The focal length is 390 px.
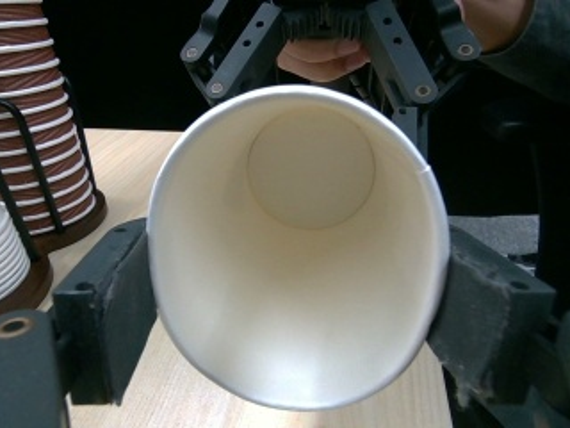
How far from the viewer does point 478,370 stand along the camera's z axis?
0.074m

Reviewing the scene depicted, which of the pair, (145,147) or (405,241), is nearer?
(405,241)

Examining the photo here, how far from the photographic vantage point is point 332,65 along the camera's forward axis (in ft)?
0.668

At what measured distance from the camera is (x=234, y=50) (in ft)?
0.499

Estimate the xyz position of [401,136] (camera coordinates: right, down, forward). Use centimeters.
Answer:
(2.2, -1.4, 7.4)

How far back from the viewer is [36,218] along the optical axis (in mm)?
293

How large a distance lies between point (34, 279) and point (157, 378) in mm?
129

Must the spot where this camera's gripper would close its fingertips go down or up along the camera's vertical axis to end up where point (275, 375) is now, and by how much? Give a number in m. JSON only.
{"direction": "down", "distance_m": 0.033}

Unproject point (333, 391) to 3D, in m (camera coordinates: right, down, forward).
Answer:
(0.011, 0.040, 0.089)

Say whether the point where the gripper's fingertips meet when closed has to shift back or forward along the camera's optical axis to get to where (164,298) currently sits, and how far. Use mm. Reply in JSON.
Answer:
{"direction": "back", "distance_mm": 25}

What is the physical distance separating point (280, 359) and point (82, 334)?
49 mm

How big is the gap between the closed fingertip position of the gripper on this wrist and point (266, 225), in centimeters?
4.8

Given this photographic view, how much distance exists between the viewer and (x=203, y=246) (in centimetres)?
11.0

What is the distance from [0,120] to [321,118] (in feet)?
0.807

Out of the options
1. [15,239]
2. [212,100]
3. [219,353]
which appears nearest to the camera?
[219,353]

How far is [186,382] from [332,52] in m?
0.189

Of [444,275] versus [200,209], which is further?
[200,209]

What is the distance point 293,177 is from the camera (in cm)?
15.8

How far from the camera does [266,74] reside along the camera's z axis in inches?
6.41

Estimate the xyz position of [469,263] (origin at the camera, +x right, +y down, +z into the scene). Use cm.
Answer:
(3.5, 0.9, 7.8)

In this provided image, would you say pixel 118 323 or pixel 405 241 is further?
pixel 405 241

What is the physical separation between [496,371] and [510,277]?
1.7 cm

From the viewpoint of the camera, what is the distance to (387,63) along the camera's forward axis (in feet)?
0.476

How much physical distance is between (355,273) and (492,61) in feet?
0.846

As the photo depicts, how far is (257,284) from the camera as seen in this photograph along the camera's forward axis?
0.407ft

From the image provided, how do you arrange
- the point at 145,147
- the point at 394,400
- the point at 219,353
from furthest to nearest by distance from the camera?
1. the point at 145,147
2. the point at 394,400
3. the point at 219,353

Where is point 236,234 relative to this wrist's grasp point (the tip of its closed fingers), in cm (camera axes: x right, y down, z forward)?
(-1.7, 0.1, 2.3)
